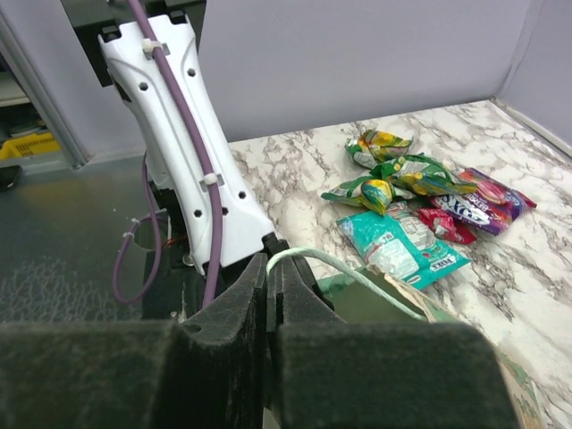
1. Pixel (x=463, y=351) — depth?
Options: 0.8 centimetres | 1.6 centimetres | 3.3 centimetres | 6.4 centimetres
3.3 centimetres
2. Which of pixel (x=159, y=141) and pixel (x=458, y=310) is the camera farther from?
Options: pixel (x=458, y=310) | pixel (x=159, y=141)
pixel (x=458, y=310)
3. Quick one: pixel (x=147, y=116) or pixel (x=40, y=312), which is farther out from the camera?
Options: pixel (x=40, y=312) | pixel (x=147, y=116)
pixel (x=40, y=312)
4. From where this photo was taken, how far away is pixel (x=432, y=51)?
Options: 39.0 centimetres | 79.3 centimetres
79.3 centimetres
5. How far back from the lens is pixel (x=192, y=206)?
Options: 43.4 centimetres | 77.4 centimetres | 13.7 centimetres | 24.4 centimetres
24.4 centimetres
